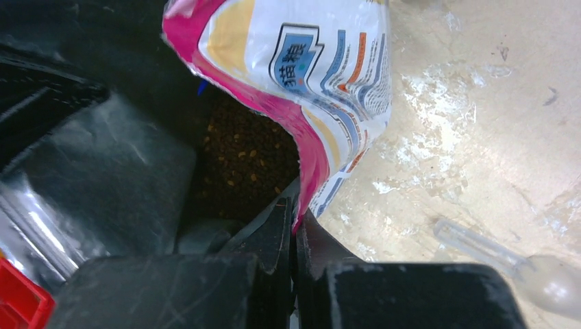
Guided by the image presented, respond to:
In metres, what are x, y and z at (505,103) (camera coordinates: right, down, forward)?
(0.239, -0.074, 0.337)

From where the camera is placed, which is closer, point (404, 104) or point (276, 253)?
point (276, 253)

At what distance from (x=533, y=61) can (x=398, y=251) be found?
276 mm

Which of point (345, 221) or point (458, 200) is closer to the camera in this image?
point (458, 200)

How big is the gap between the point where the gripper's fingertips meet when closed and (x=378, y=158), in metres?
0.270

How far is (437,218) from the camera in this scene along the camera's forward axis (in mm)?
387

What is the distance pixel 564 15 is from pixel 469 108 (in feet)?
0.401

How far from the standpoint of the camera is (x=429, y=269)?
0.033 metres

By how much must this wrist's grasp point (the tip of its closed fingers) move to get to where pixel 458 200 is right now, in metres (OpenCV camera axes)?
(0.207, 0.014, 0.226)

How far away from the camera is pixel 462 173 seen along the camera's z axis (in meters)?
0.366

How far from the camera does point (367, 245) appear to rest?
0.424 meters

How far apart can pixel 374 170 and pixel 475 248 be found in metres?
0.164

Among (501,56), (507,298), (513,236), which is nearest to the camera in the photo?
(507,298)

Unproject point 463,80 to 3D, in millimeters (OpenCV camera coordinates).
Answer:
(195, -103, 343)

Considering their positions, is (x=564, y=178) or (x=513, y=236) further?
(x=513, y=236)

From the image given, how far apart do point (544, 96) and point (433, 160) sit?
13.2 centimetres

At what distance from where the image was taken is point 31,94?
0.146 metres

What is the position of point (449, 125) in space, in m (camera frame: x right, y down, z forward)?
(0.185, -0.053, 0.358)

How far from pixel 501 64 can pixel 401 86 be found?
10.8 cm

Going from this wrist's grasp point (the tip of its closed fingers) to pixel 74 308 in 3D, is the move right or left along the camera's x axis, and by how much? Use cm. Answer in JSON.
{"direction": "left", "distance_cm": 2.1}

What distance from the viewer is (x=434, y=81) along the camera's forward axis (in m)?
0.352

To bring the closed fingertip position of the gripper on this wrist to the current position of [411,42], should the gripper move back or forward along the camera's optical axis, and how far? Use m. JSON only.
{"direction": "forward", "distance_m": 0.202}

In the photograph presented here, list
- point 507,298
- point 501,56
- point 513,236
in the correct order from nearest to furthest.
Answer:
1. point 507,298
2. point 501,56
3. point 513,236

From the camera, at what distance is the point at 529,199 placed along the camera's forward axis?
1.152 ft

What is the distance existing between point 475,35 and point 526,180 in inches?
7.07

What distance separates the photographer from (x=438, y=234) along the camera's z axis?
0.391 meters

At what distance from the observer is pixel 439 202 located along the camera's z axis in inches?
15.02
